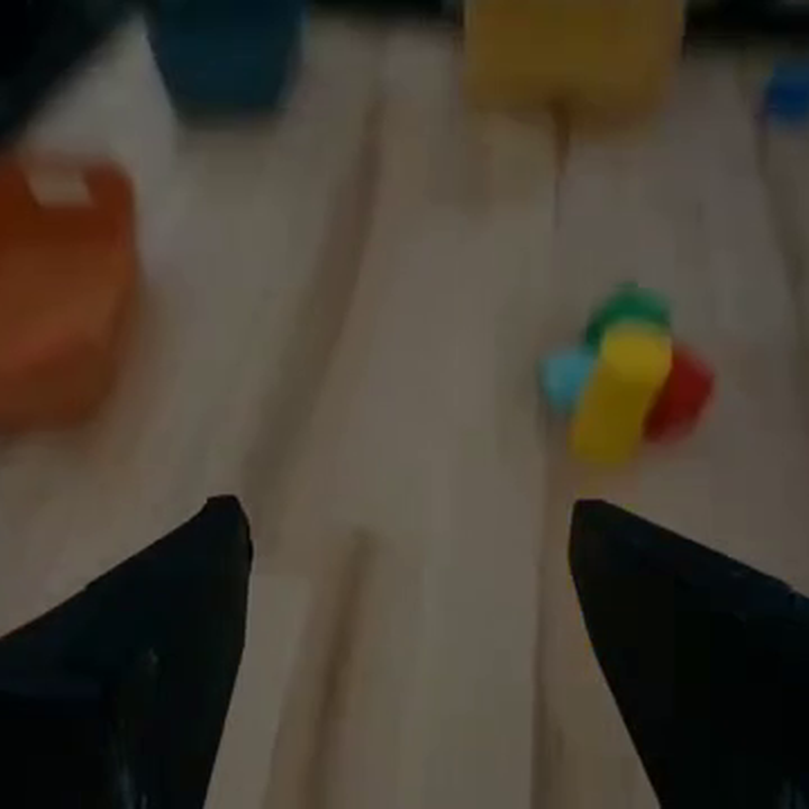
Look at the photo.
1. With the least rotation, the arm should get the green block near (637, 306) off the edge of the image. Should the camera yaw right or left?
left
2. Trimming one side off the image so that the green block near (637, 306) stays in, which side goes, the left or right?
left
